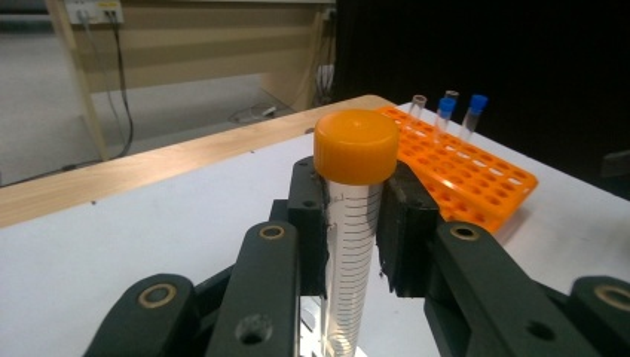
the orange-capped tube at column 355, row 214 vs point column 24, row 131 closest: The orange-capped tube at column 355, row 214
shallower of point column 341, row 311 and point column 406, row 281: Point column 406, row 281
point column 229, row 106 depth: 208.1 centimetres
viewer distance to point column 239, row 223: 34.6 centimetres
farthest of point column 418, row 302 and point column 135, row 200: Point column 135, row 200
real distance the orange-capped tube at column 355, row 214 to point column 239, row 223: 27.3 centimetres
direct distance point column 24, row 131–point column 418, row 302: 210.2 centimetres
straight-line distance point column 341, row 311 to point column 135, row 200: 32.1 centimetres
